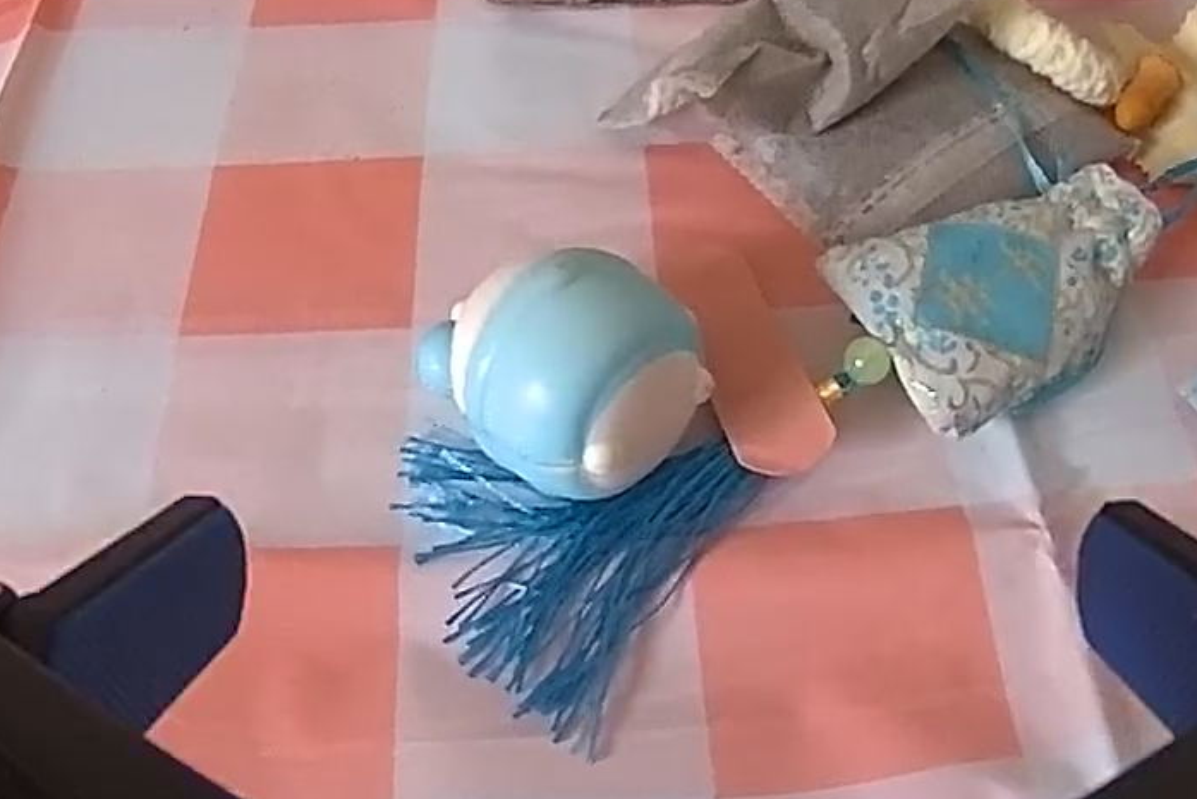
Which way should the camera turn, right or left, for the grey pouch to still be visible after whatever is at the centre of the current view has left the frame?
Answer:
right
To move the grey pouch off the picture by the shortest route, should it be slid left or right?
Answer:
right
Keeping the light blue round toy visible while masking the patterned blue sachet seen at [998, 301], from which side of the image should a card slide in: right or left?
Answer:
right
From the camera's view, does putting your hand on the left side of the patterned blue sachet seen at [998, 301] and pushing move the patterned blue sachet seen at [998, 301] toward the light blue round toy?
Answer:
no
